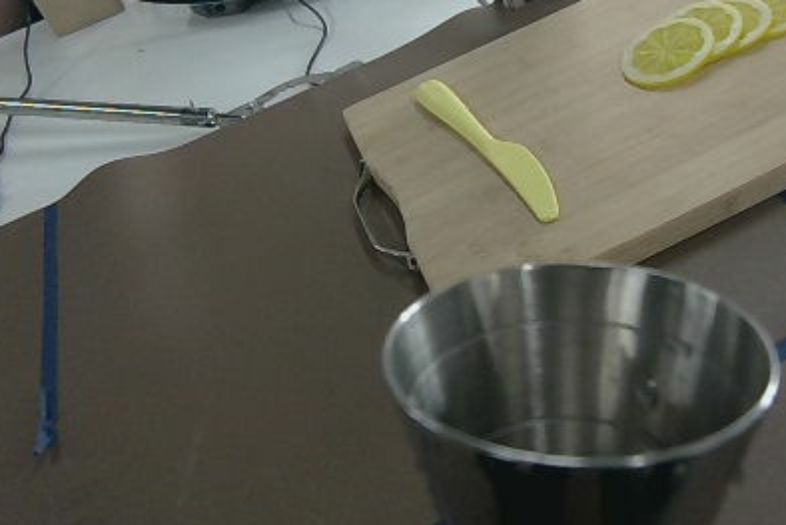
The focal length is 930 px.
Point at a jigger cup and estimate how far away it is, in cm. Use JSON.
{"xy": [583, 400], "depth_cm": 19.8}
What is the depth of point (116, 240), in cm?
61.2
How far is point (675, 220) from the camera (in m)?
0.466
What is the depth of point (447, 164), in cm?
55.2
